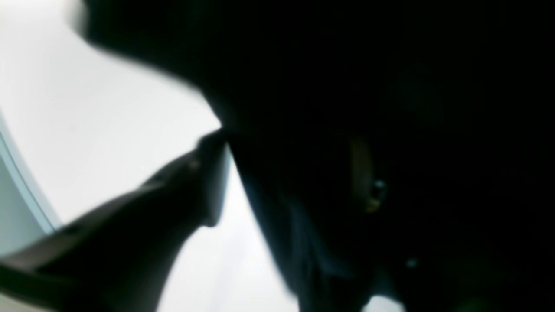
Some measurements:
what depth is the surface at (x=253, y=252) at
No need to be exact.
roughly 20 centimetres
